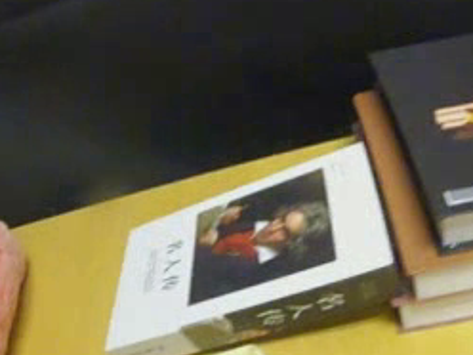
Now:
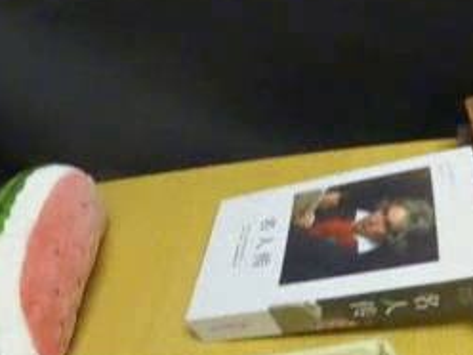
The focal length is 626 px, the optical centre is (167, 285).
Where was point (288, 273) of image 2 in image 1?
[197, 292]
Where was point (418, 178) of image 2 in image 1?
[312, 181]
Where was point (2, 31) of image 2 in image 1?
out of view
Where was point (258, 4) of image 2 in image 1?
[141, 32]
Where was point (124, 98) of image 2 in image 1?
[27, 139]
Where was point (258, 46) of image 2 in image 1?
[147, 73]
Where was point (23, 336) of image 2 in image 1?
out of view
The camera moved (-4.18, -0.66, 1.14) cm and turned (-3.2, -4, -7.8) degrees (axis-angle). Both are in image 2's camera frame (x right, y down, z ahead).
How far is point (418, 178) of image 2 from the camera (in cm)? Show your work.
In image 1: (312, 181)
Lens distortion: too large to triangulate
Depth ≈ 54.3 cm
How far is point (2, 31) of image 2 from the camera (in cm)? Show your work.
In image 1: out of view, so can't triangulate
Depth ≈ 75.4 cm
